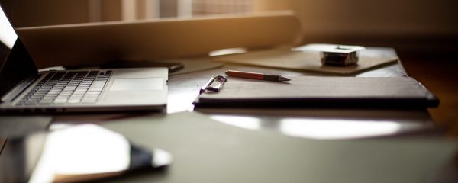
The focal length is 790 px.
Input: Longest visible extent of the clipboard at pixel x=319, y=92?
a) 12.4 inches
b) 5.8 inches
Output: a
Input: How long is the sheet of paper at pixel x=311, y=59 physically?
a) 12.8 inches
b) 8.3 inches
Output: a
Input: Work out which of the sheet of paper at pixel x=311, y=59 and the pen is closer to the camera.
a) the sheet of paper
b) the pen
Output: b
